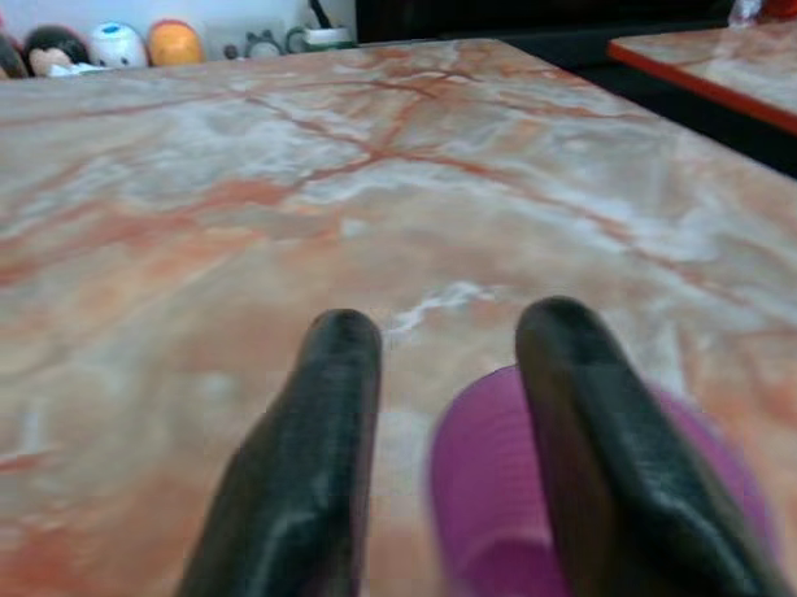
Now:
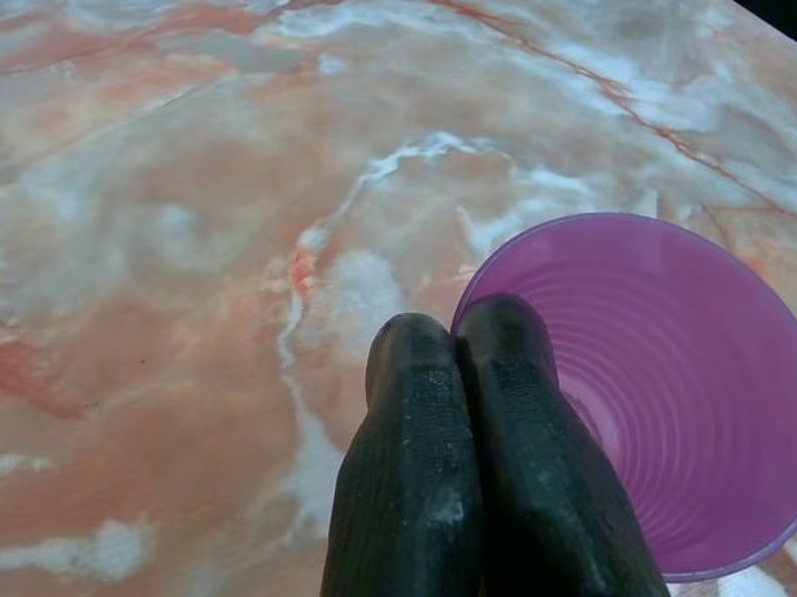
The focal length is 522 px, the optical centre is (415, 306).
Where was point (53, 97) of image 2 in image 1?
[104, 277]
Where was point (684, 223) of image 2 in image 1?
[706, 355]
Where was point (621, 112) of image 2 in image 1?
[624, 248]
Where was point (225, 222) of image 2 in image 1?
[262, 387]
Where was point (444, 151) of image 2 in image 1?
[465, 300]
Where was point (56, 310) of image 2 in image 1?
[101, 491]
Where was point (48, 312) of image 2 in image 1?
[93, 493]
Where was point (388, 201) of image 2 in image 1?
[417, 355]
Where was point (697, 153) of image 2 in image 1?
[704, 282]
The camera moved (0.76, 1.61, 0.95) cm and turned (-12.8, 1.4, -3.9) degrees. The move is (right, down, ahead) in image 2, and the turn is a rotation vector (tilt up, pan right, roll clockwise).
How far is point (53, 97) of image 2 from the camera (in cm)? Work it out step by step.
In image 1: (104, 277)
Lens distortion: small
With the camera's turn undone = (104, 277) rotated by (12.8, -1.4, 3.9) degrees = (79, 132)
Parallax in y = 132 - 97 = 35 px
Pixels from centre = 132 - 306 = -174 px
Depth = (focal length * move down - pixels from centre * move ahead) / parallax = (522 * 1.61 - (-174) * 0.95) / 35 = (840.42 - (-165.3)) / 35 = 1005.72 / 35 = 28.7 cm
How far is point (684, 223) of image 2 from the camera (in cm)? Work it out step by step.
In image 1: (706, 355)
Lens distortion: small
With the camera's turn undone = (706, 355) rotated by (12.8, -1.4, 3.9) degrees = (689, 257)
Parallax in y = 257 - 223 = 34 px
Pixels from centre = 257 - 306 = -49 px
Depth = (focal length * move down - pixels from centre * move ahead) / parallax = (522 * 1.61 - (-49) * 0.95) / 34 = (840.42 - (-46.55)) / 34 = 886.97 / 34 = 26.1 cm
